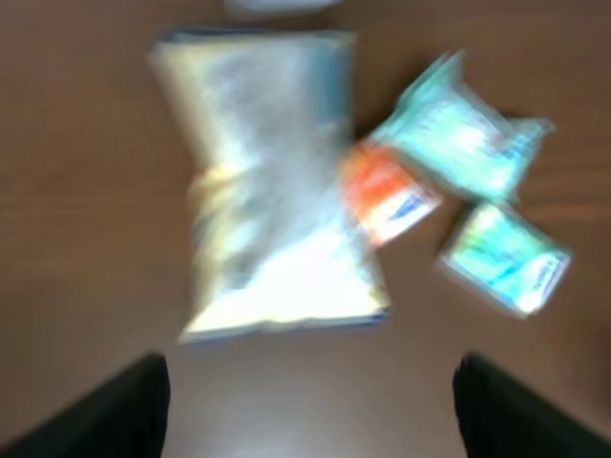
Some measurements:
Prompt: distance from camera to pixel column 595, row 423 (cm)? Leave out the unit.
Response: 32.0

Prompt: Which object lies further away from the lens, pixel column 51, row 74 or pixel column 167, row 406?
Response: pixel column 51, row 74

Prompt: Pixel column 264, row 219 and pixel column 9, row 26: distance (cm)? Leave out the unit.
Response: 25.2

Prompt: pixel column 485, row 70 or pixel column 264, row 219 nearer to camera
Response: pixel column 264, row 219

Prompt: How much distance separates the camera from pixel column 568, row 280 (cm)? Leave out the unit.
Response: 33.2

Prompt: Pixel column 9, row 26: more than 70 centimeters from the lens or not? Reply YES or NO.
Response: NO

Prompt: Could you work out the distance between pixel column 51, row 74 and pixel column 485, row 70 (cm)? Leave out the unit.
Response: 34.7

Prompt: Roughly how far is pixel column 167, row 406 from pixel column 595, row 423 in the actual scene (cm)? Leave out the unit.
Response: 36.1

